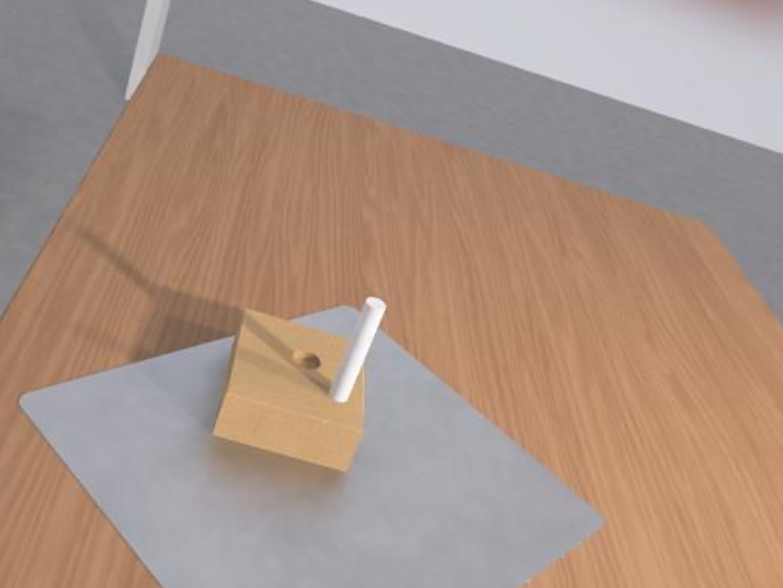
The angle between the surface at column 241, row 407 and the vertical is 0 degrees.
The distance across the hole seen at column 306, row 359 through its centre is 1.7 cm.
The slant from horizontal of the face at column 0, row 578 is 0 degrees.
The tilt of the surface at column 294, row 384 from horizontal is 0 degrees.
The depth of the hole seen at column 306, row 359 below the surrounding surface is 0.5 cm.
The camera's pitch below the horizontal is 29 degrees.
